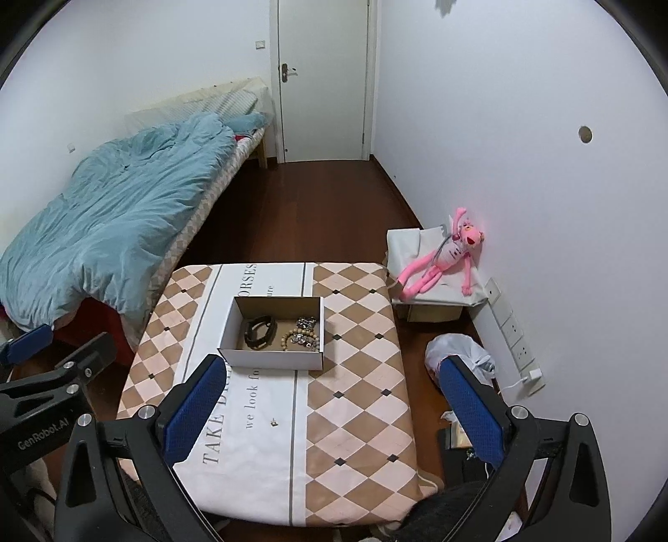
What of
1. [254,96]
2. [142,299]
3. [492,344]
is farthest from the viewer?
[254,96]

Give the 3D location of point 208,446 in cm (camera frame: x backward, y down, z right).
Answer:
(-33.5, 27.7, -21.0)

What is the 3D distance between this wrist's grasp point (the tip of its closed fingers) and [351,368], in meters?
0.350

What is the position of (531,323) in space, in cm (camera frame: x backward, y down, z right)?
(-60.5, 12.2, 60.6)

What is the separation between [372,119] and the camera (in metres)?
2.111

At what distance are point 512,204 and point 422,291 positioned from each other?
457 millimetres

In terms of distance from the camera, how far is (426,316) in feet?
3.120

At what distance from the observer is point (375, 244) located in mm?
1456

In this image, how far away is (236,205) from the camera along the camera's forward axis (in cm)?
177.7

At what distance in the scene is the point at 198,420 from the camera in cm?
7.7

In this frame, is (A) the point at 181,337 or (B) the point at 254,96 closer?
(A) the point at 181,337

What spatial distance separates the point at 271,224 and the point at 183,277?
104.5cm

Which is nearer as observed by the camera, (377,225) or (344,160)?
(377,225)

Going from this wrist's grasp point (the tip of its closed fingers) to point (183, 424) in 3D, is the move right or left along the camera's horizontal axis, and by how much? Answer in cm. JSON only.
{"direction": "left", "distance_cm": 5.1}

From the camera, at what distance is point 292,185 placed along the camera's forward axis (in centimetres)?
200.1

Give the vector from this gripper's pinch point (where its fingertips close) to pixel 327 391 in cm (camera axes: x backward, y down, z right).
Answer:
(-29.5, 15.3, -0.8)

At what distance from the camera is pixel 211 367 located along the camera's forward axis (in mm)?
94

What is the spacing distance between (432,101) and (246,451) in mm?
1537

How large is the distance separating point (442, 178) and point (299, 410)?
1178mm

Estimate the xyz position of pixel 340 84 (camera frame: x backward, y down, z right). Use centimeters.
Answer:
(-182.0, -181.1, 7.6)

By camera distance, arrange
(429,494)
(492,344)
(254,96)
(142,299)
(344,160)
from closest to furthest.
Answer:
(429,494) < (142,299) < (492,344) < (254,96) < (344,160)

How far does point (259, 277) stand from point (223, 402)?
0.319 metres

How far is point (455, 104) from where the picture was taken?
82.3 cm

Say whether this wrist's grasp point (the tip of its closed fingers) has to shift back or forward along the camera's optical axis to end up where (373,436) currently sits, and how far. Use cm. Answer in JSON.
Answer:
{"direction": "forward", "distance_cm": 23.5}

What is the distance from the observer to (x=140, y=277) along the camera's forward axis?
0.526m

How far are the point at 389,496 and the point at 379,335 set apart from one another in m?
0.313

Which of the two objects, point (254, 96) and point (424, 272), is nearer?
point (424, 272)
